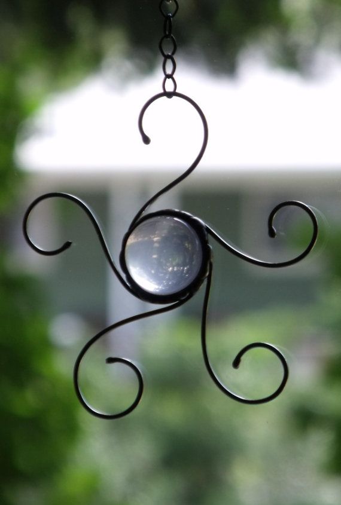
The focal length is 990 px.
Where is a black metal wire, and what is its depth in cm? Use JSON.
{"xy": [238, 355], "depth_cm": 37.2}
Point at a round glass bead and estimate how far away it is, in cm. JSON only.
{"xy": [163, 255], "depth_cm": 35.8}
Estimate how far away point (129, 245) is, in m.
0.360
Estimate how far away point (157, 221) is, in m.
0.360
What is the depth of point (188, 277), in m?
0.360
